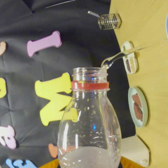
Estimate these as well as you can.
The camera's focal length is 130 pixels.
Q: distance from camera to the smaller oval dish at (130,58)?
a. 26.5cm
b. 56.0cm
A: b
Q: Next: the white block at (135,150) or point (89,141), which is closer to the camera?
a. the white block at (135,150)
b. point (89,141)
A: b
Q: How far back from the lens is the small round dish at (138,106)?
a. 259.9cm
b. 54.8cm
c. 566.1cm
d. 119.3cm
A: b
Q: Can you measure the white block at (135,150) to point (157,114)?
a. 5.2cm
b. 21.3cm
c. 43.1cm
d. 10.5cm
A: b
